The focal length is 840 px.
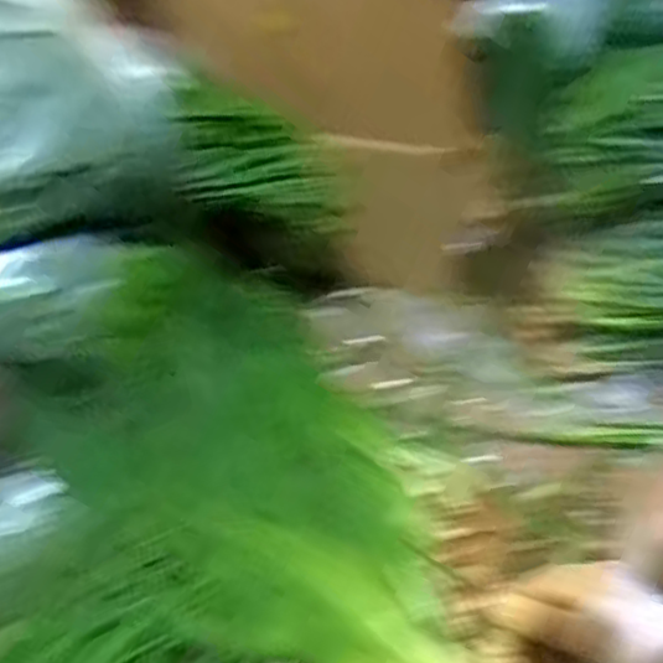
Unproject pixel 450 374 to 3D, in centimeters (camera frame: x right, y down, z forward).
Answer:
(15.4, 5.6, 108.5)

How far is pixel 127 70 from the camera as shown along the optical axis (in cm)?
91.0

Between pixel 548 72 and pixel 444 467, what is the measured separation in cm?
42.8

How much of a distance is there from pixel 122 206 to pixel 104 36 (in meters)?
0.161

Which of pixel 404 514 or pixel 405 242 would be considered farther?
pixel 405 242

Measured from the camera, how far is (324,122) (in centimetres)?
112.7

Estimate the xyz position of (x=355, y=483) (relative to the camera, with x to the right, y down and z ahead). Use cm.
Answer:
(2.6, 16.5, 90.9)

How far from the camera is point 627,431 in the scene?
3.103 feet

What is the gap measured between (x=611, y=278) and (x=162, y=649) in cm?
63.2

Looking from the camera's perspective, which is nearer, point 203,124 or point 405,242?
point 203,124

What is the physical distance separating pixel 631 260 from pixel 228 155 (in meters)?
0.446

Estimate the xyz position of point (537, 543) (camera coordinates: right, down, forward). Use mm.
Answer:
(224, 230, 880)

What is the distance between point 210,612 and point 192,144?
1.788 feet

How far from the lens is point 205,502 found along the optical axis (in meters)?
1.004

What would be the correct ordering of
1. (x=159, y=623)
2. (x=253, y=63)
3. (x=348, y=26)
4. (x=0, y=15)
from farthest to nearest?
(x=253, y=63)
(x=348, y=26)
(x=0, y=15)
(x=159, y=623)

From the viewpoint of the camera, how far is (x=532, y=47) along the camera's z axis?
87.2 cm

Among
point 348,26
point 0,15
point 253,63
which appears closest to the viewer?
point 0,15

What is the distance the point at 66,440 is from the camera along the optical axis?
3.112 feet

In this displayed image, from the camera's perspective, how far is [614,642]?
0.415m

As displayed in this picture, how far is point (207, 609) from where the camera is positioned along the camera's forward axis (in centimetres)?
56.2

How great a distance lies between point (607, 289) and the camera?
939 millimetres

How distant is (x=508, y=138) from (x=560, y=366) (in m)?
0.263

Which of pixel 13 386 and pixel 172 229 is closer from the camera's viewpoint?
pixel 13 386
